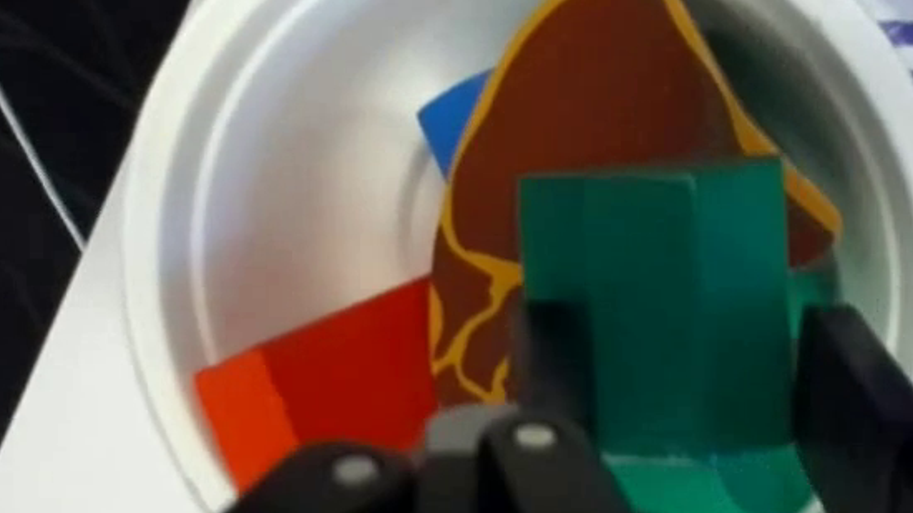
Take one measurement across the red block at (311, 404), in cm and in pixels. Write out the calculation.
Real size ≈ 4.3 cm
Opposite edges: (216, 444), (428, 357)
Size in pixels = √((428 - 216)² + (444 - 357)²) = 229 px
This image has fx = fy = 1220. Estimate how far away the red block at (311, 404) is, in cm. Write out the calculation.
Depth = focal length · real size / size in pixels = 1220 · 4.3 / 229 = 22.9 cm
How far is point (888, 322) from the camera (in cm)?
20.2
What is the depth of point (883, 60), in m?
0.190
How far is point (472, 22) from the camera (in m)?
0.249
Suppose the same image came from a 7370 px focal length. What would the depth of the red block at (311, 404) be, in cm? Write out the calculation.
Depth = focal length · real size / size in pixels = 7370 · 4.3 / 229 = 138.4 cm
